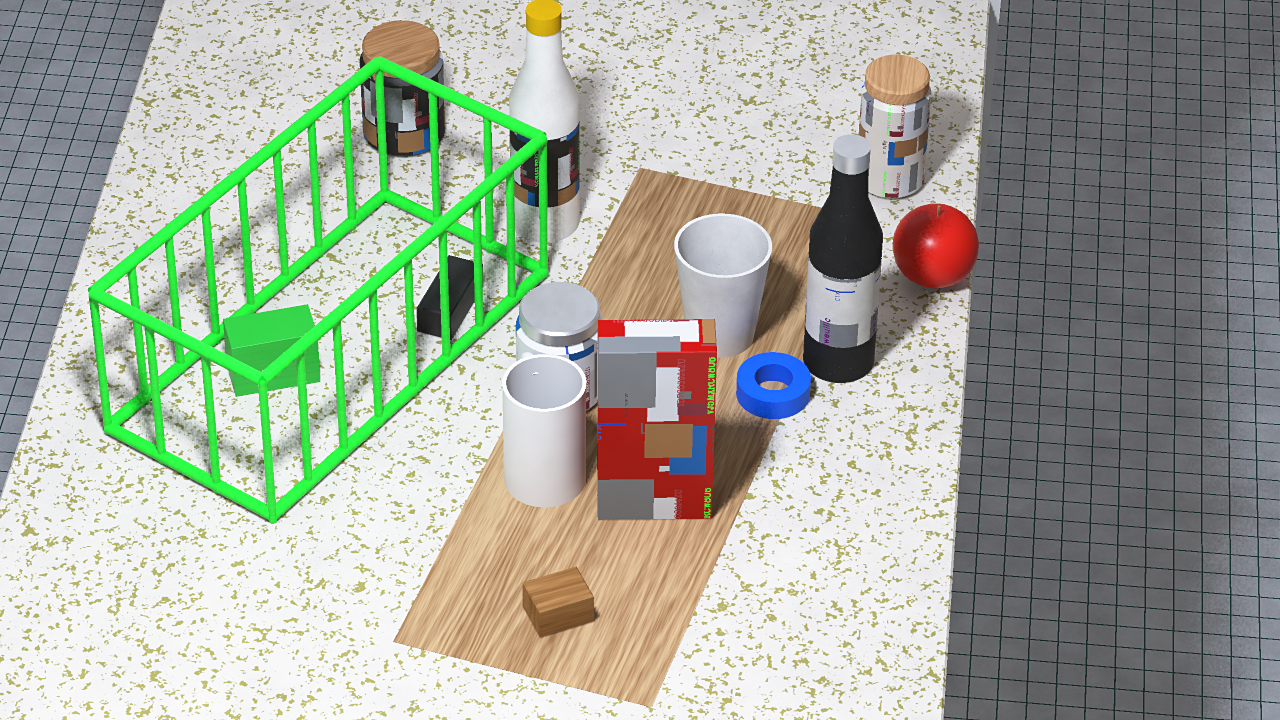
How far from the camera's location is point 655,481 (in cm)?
301.8

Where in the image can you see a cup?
(723,276)

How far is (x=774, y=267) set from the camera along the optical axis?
327.6 centimetres

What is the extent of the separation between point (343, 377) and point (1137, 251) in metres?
1.789

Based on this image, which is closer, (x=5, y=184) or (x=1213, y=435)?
(x=1213, y=435)

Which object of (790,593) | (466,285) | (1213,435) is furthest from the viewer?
(1213,435)

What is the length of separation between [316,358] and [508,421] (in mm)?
215

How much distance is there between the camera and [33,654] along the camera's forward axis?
293.2cm

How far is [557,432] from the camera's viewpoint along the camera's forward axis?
9.851 ft

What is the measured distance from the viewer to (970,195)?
3351 millimetres

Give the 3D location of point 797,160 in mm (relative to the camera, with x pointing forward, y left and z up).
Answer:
(3384, -141, 178)

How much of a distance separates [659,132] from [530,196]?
0.638ft

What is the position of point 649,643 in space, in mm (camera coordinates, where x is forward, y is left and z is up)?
(2947, -7, -220)

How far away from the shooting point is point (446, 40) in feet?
11.506

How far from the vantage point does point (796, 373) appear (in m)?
3.149

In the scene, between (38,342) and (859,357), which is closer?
(859,357)

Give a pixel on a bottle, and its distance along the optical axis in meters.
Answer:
[551, 114], 3.204 meters

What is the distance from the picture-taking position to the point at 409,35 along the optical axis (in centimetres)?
334.1

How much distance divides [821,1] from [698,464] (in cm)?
70.3
